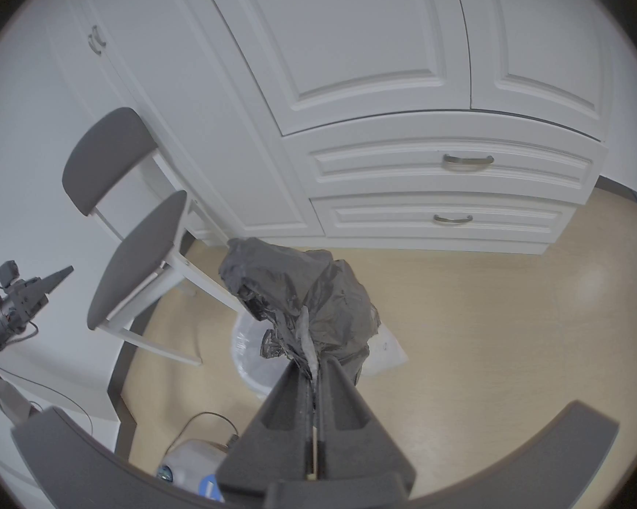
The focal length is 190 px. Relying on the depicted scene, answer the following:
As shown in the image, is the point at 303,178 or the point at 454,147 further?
the point at 303,178

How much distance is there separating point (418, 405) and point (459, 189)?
0.521 m

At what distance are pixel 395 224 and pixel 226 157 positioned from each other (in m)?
0.533

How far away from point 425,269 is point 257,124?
0.627 metres

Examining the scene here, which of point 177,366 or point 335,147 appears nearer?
point 335,147

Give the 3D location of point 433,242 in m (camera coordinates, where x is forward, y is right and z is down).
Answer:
(0.559, 0.368, -0.041)

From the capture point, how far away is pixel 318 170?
44.5cm

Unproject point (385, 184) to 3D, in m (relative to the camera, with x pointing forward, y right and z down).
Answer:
(0.425, 0.160, -0.166)

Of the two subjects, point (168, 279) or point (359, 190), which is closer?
point (168, 279)

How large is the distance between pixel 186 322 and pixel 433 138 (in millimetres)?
1097

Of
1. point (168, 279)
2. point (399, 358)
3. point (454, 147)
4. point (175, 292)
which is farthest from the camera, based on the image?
point (175, 292)

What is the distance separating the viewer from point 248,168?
498mm

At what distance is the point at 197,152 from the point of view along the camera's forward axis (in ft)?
1.558

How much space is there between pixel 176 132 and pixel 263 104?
1.032 ft

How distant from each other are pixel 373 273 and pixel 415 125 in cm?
44.8

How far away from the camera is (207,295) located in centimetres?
80.6

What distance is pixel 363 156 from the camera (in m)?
0.383

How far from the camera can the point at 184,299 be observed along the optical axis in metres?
0.839

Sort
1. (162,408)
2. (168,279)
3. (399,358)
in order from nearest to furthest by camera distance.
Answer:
1. (168,279)
2. (399,358)
3. (162,408)

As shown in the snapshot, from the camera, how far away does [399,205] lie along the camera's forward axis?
48.4 cm

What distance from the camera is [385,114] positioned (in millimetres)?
309

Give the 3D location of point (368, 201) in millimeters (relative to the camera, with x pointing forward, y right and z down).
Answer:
(497, 135, -144)

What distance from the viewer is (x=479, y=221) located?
43.0cm
